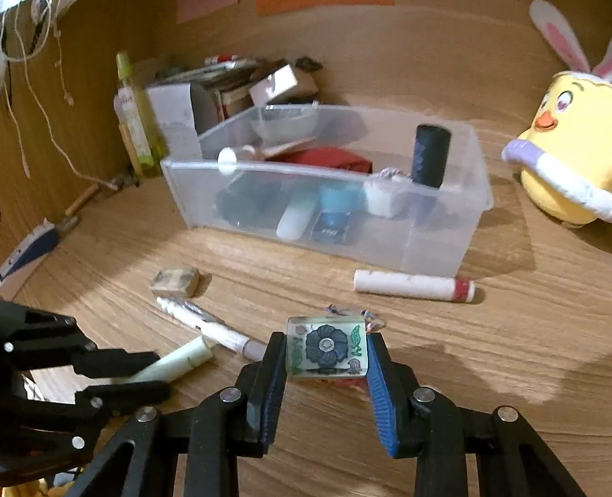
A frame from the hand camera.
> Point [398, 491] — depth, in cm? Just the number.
9.3
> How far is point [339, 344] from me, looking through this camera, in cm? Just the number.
11.1
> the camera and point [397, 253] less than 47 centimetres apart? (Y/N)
Y
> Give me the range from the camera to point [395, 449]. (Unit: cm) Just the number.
5.9
